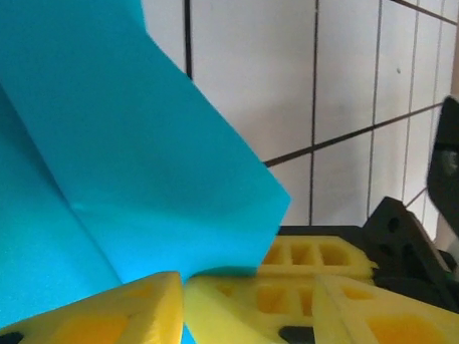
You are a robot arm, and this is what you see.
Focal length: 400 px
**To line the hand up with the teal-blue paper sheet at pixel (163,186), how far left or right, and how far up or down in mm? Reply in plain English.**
24 mm to the left and 11 mm up to line up with the teal-blue paper sheet at pixel (163,186).

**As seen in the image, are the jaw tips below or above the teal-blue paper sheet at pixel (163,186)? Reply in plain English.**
The jaw tips appear below the teal-blue paper sheet at pixel (163,186) in the image.

